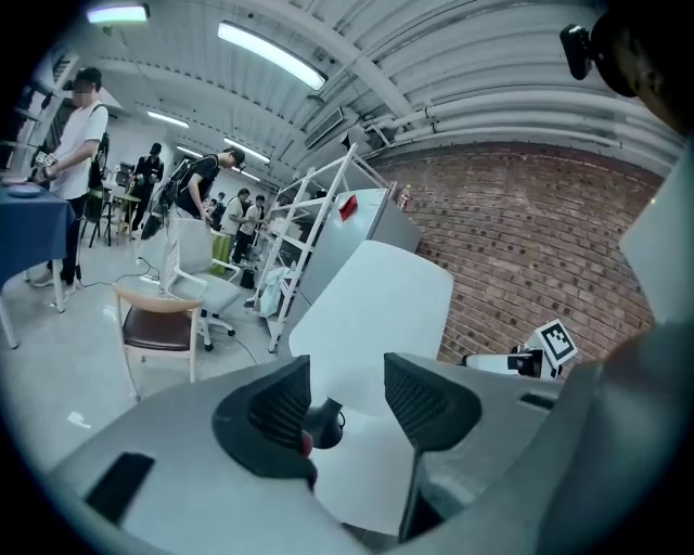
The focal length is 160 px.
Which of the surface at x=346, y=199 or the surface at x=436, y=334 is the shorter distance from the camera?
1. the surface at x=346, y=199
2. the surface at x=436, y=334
2

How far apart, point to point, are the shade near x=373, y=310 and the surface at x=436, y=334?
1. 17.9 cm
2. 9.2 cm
2

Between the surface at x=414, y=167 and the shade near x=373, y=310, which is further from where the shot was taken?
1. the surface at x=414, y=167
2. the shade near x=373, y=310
1

